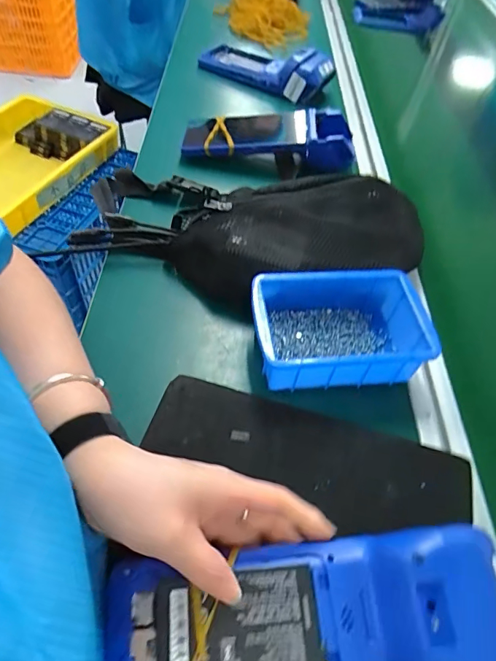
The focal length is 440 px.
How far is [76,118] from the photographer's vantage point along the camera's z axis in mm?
1030

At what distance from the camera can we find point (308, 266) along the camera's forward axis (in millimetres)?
404

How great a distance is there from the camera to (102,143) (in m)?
1.03

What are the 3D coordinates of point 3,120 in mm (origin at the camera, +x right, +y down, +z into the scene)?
(-589, -505, 1065)

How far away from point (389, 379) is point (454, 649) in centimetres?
20.9

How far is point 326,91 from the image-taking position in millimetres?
704

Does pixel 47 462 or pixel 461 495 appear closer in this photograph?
pixel 47 462

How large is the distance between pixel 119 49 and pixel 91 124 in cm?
17.7

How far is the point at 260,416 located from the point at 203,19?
3.066 ft

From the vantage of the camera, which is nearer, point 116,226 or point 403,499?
point 403,499

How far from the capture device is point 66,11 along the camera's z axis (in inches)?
66.68

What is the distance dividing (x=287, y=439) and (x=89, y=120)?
0.99 m

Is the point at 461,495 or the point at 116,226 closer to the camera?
the point at 461,495

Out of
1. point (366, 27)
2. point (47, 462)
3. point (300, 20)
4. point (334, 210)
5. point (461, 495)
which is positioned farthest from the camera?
point (366, 27)

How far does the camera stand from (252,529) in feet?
0.94

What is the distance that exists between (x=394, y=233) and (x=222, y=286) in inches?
6.98

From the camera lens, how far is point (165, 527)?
0.770ft

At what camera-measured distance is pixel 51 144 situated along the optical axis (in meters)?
1.04

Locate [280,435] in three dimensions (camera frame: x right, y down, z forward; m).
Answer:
(0.025, 0.083, 0.347)

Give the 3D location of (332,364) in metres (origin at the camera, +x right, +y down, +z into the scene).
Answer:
(0.067, 0.027, 0.347)

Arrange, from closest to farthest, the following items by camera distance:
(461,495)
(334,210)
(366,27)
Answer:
(461,495)
(334,210)
(366,27)

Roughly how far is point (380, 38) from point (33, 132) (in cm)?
82.7

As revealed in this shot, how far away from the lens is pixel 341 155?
0.57 m
